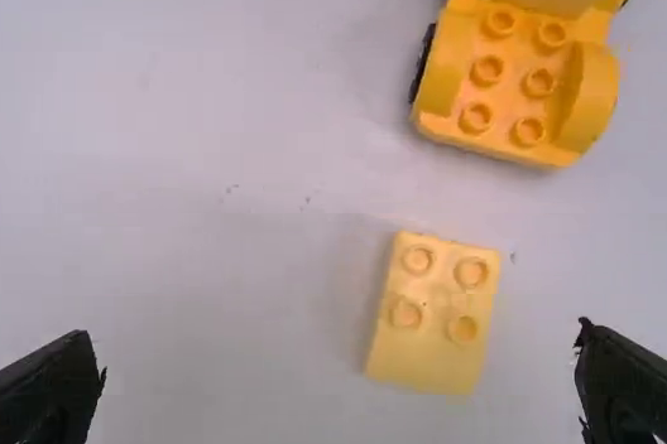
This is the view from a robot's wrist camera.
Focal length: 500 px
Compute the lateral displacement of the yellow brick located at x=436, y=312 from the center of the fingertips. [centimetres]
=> 2.9 cm right or so.
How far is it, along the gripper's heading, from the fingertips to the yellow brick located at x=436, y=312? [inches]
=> Estimated 1.7 in.
